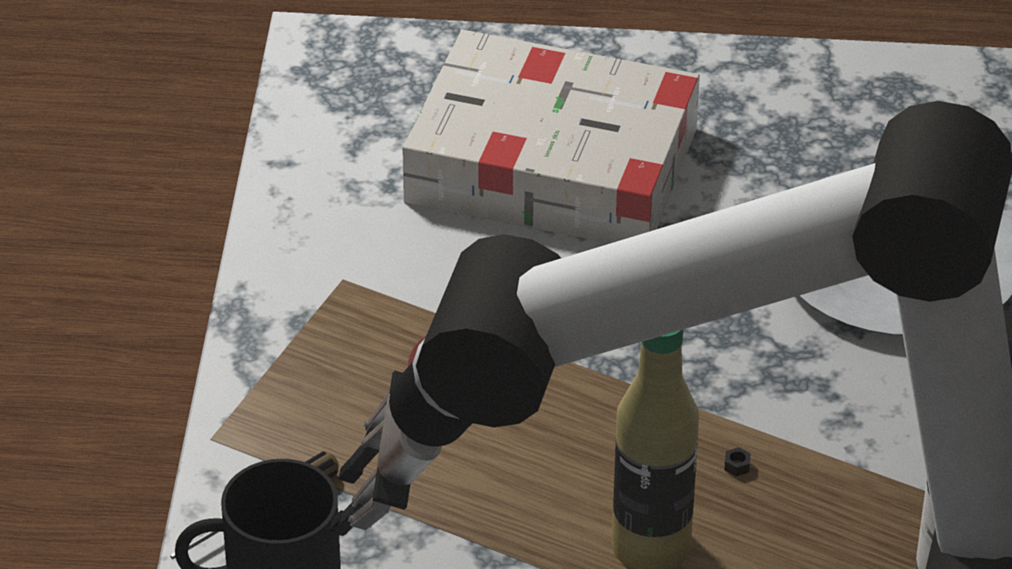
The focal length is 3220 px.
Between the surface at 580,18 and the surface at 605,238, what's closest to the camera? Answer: the surface at 605,238
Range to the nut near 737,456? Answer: 2.49 metres
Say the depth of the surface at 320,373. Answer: 2.56 metres
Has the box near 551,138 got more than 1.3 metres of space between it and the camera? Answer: yes
